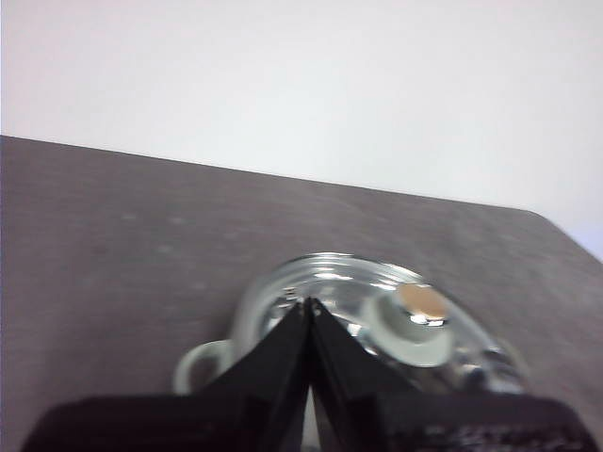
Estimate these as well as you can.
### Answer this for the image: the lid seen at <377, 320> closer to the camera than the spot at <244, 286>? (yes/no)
Yes.

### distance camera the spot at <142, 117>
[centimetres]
~71.7 cm.

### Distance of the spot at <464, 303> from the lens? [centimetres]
~65.6 cm.

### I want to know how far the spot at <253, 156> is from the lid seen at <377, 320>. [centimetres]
~56.6 cm.

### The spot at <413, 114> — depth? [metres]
~0.847 m.

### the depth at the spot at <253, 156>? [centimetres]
~81.3 cm.

